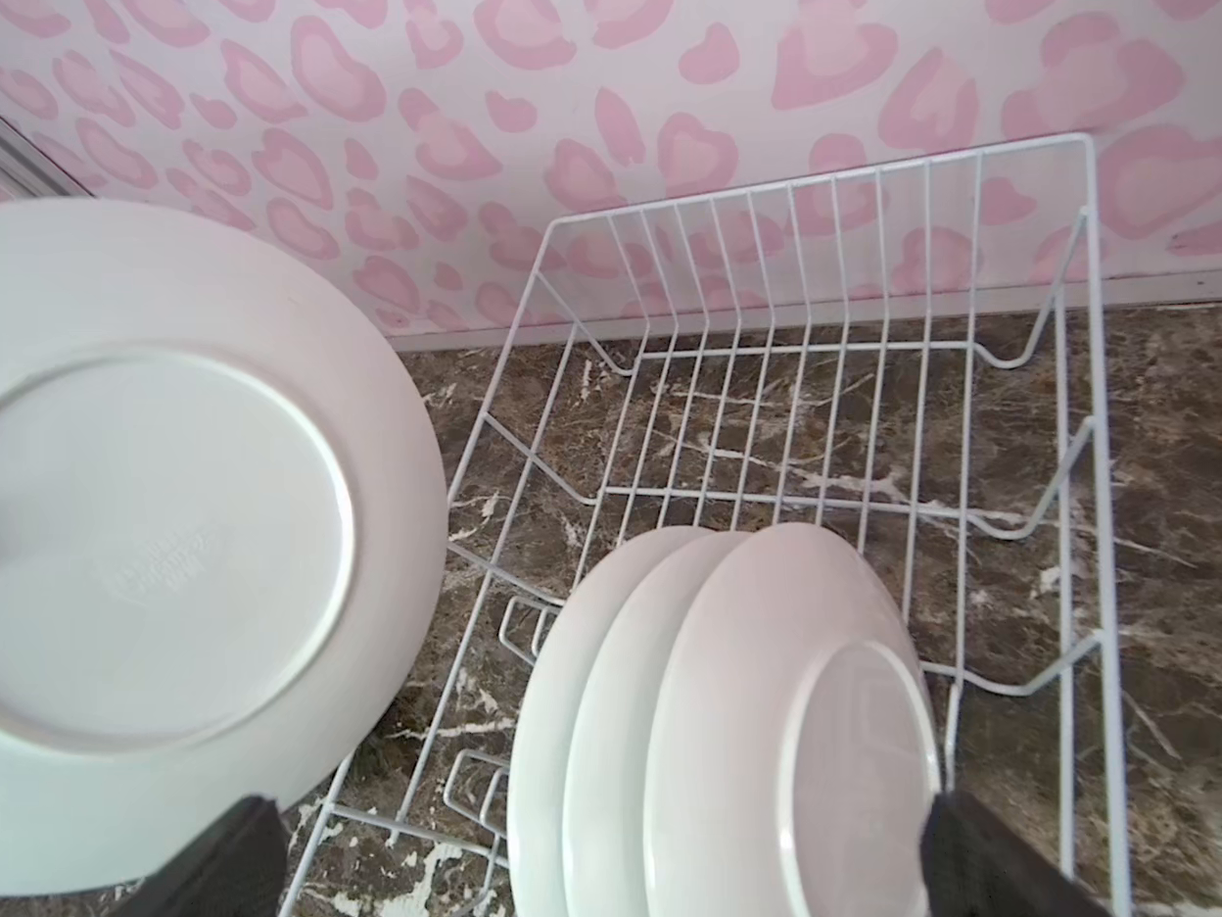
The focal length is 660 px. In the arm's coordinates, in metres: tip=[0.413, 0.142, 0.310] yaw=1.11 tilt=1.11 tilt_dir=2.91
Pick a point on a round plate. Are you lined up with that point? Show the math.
Round plate: at (77, 386)
Where the gripper would land, going straight down: (802, 893)
Offset right in the image ≈ -0.147 m
Offset up in the image ≈ 0.105 m
Image right, in the arm's axes = (cos(yaw), sin(yaw)) = (cos(1.11), sin(1.11)) = (0.445, 0.896)
Image up, in the arm's axes = (-sin(yaw), cos(yaw)) = (-0.896, 0.445)
Move = offset right * image right + offset up * image up = -0.147 * (0.445, 0.896) + 0.105 * (-0.896, 0.445) = (-0.159, -0.085) m
New position = tip + move = (0.413, 0.142) + (-0.159, -0.085) = (0.254, 0.057) m
Length of the move = sqrt((-0.159)^2 + (-0.085)^2) = 0.180 m
Lined up (within 0.02 m)? 0.180 >= 0.02, so no
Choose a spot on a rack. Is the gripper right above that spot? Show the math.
Rack: at (750, 373)
Where the gripper would land, going straight down: (802, 893)
Offset right in the image ≈ -0.011 m
Offset up in the image ≈ 0.318 m
Image right, in the arm's axes = (cos(yaw), sin(yaw)) = (cos(1.11), sin(1.11)) = (0.445, 0.896)
Image up, in the arm's axes = (-sin(yaw), cos(yaw)) = (-0.896, 0.445)
Move = offset right * image right + offset up * image up = -0.011 * (0.445, 0.896) + 0.318 * (-0.896, 0.445) = (-0.290, 0.132) m
New position = tip + move = (0.413, 0.142) + (-0.290, 0.132) = (0.123, 0.274) m
Length of the move = sqrt((-0.290)^2 + 0.132^2) = 0.319 m
Lined up (within 0.02 m)? 0.319 >= 0.02, so no
